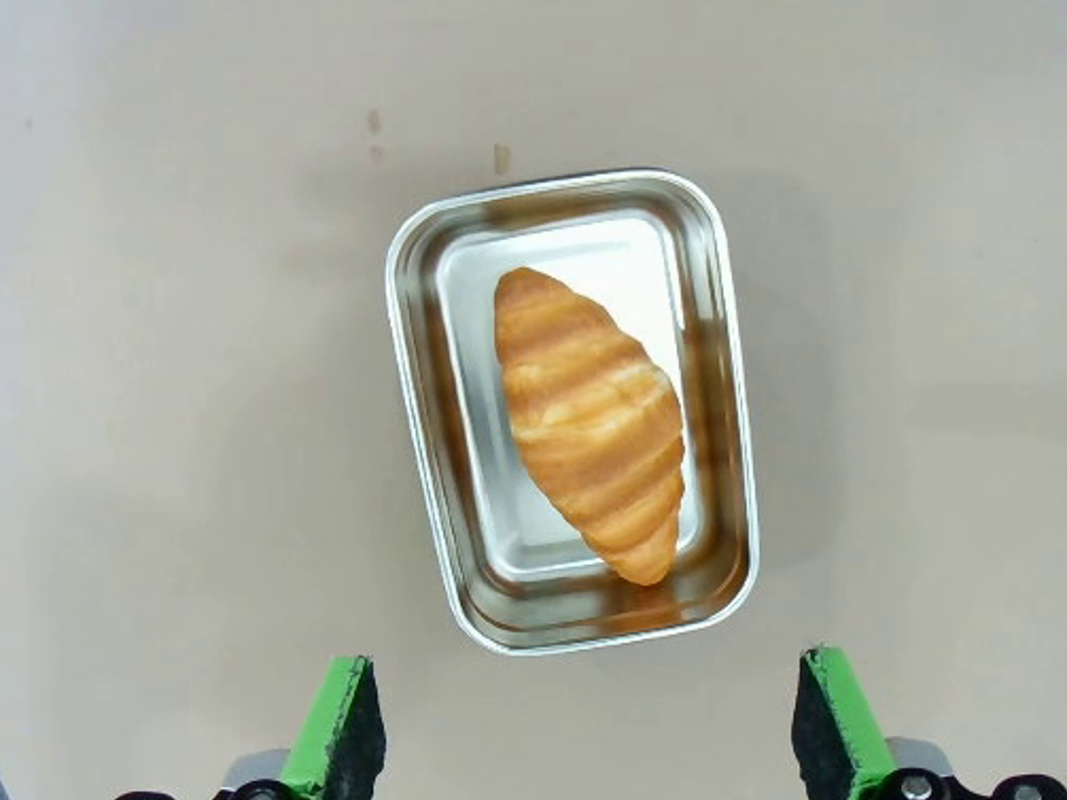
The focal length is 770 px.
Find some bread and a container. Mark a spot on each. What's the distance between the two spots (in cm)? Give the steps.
Bread: pixel (592, 408), depth ≈ 29.6 cm
Container: pixel (635, 238), depth ≈ 32.0 cm
Gap across the image ≈ 7.7 cm
Depth gap = 32.0 - 29.6 = 2.4 cm
Straight-line distance = √(gap across the image² + depth gap²) = √(7.7² + 2.4²) = 8.1 cm
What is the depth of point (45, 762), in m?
0.395
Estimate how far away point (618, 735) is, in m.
0.385
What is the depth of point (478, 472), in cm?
34.5
